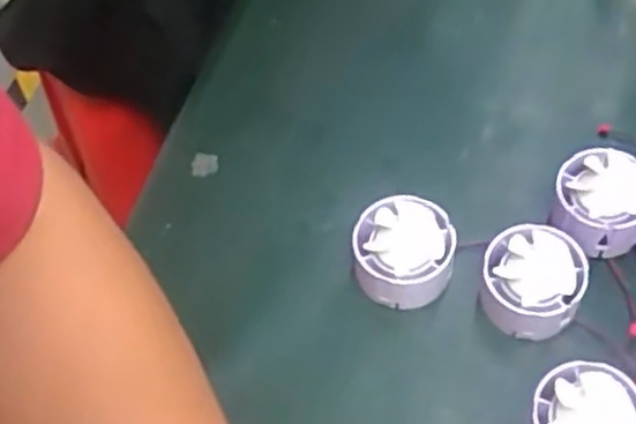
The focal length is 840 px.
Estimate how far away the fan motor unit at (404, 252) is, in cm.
39.3
